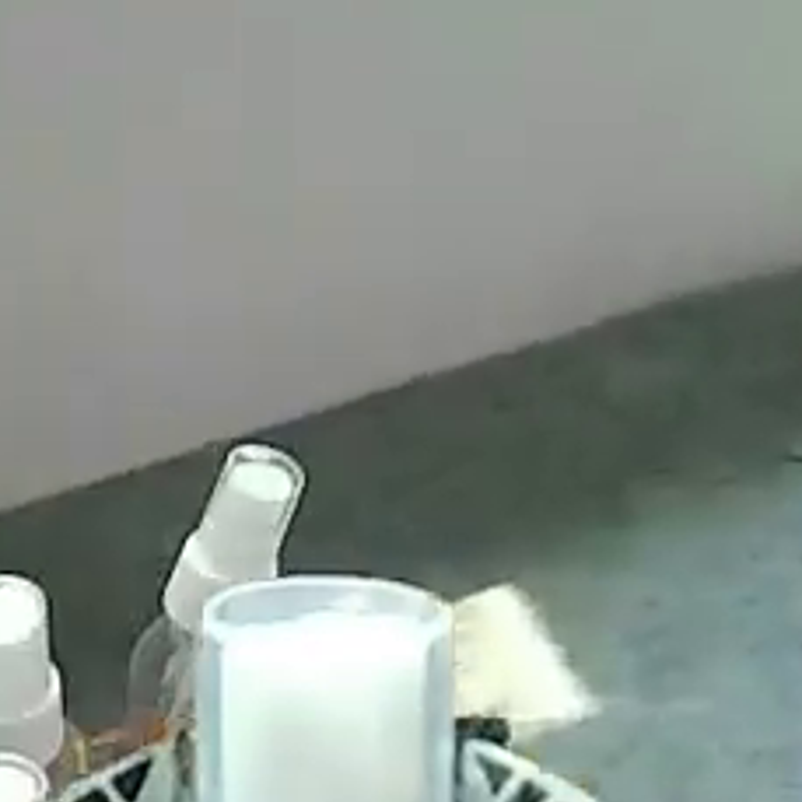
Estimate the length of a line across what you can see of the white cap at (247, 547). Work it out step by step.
Physical size ≈ 2.0 cm
Edges: (201, 524), (279, 563)
Apparent size = √((279 - 201)² + (563 - 524)²) = 87 px
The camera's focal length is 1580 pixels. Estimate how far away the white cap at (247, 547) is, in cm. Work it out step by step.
Depth = focal length × physical size / apparent size = 1580 × 2.0 / 87 = 36.3 cm
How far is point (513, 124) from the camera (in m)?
0.535
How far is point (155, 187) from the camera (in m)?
0.486
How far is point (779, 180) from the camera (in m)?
0.617
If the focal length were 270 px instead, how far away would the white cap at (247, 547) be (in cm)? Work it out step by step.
Depth = focal length × physical size / apparent size = 270 × 2.0 / 87 = 6.2 cm
